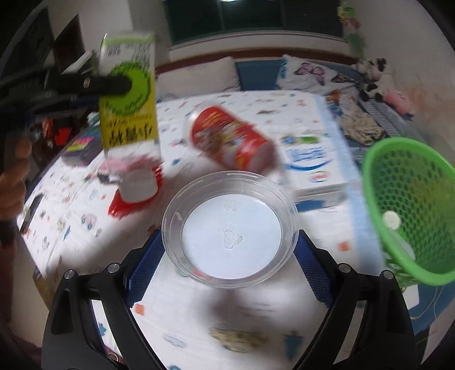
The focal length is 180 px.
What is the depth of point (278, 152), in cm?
20.8
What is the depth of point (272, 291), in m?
0.13
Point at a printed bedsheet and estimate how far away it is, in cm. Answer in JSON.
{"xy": [256, 327], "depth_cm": 11.1}
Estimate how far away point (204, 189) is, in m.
0.13
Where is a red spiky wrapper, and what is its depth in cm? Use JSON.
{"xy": [124, 207], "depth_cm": 22.5}
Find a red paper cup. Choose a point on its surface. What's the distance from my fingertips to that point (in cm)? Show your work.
Where the fingertips would meet: pixel (230, 232), depth ~ 12.9 cm
Red paper cup: pixel (230, 142), depth ~ 21.1 cm
Forward = object depth - fingertip depth = 21.1 - 12.9 = 8.2 cm
Right of the fingertips ~ 0.1 cm
Down from the fingertips ~ -8.7 cm
Total distance = sqrt(forward**2 + right**2 + down**2) = sqrt(8.2**2 + 0.1**2 + (-8.7)**2) = 12.0 cm
